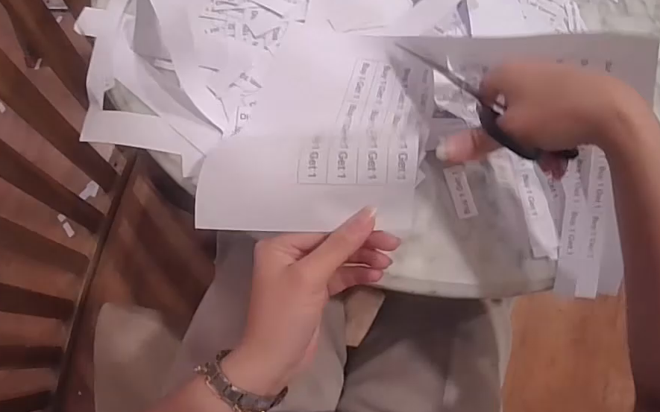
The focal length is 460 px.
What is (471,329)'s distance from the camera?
0.404 metres

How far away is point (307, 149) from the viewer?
26.1 centimetres

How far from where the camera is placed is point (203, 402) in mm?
240

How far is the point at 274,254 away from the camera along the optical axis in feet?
0.855

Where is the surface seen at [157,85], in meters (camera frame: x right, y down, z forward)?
(-0.134, -0.097, 0.335)

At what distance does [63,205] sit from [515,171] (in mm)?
788

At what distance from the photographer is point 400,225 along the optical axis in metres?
0.263

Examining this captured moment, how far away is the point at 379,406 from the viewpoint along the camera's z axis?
406 millimetres

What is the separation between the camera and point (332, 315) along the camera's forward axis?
45.3 cm

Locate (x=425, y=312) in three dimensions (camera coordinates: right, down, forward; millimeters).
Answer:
(91, 100, 421)

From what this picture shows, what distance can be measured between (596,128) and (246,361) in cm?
22.2

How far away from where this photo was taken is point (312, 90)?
13.32 inches

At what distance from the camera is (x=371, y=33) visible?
1.172 ft

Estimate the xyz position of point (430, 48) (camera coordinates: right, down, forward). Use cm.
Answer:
(7.3, -11.3, 31.1)
